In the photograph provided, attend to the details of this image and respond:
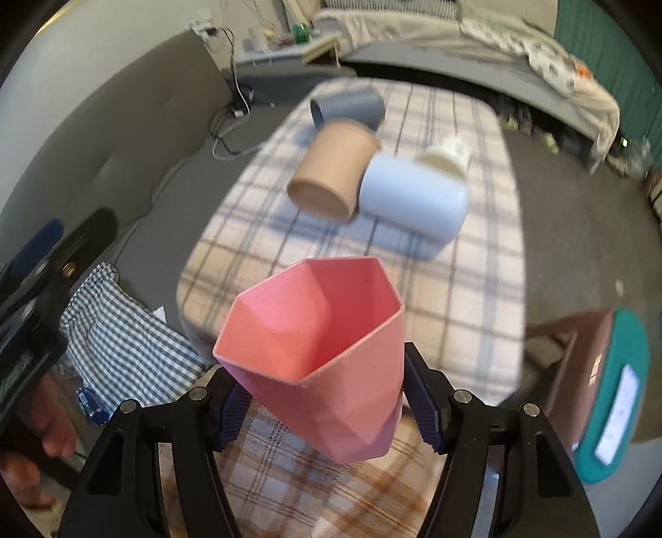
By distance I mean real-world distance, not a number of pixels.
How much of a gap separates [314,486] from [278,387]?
160 millimetres

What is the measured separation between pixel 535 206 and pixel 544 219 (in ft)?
0.245

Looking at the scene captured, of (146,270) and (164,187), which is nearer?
(146,270)

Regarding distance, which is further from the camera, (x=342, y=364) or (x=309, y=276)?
(x=309, y=276)

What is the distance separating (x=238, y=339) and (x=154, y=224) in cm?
75.1

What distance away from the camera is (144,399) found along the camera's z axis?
39.0 centimetres

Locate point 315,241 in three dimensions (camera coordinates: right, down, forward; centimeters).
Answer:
(-1.8, -4.0, 28.0)

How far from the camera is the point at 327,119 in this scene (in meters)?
0.310

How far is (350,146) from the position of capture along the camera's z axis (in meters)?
0.235

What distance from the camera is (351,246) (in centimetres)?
27.2

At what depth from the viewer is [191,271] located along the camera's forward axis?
283 mm

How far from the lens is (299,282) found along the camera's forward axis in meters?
0.114

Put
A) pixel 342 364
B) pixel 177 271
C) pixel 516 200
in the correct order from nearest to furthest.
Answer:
pixel 342 364
pixel 516 200
pixel 177 271

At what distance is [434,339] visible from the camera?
0.719 feet

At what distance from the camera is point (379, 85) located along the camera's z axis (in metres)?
0.440

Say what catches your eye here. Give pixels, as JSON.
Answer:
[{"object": "pink cup", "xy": [323, 343]}]

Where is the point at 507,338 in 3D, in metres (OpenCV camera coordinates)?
(0.177, 0.061, 0.207)

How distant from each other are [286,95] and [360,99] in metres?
0.658
